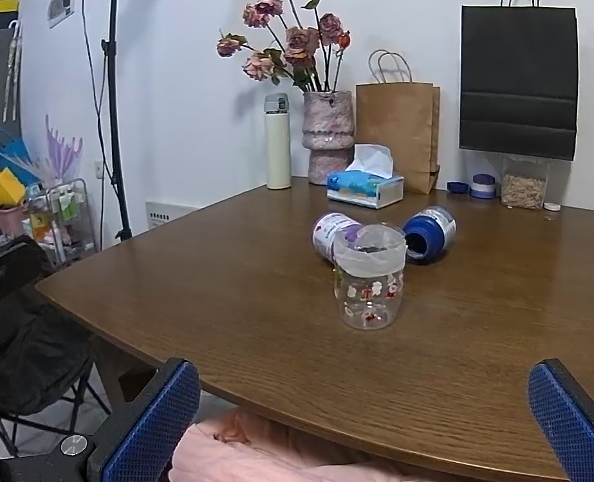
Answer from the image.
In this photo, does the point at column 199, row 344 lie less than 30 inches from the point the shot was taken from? Yes.
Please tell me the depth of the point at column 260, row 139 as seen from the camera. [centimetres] 120 centimetres.
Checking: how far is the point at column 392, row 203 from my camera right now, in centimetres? 82 centimetres.
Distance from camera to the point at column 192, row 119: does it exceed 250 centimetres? No.
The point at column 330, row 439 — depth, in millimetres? 265 millimetres.
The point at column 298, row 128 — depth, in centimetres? 111 centimetres.
